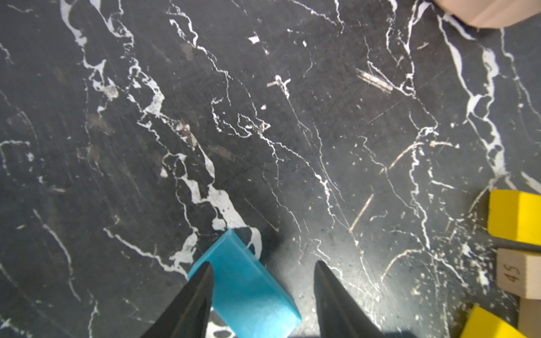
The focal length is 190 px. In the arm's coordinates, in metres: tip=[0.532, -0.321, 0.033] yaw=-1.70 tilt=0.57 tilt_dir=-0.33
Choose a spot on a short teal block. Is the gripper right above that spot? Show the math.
Short teal block: at (248, 292)
Where the gripper would land: (263, 265)
Error right in the picture ≈ -0.008 m
Error up in the picture ≈ -0.010 m
Picture right, in the arm's axes = (cos(yaw), sin(yaw)) = (cos(-1.70), sin(-1.70)) = (-0.129, -0.992)
Picture up, in the arm's axes = (-sin(yaw), cos(yaw)) = (0.992, -0.129)
Move = error right * picture right + error up * picture up = -0.008 * (-0.129, -0.992) + (-0.010) * (0.992, -0.129) = (-0.009, 0.009) m
New position = tip + move = (0.532, -0.321) + (-0.009, 0.009) = (0.523, -0.312) m
Length of the move = sqrt((-0.009)^2 + 0.009^2) = 0.013 m
Lined up (within 0.02 m)? 0.013 < 0.02, so yes
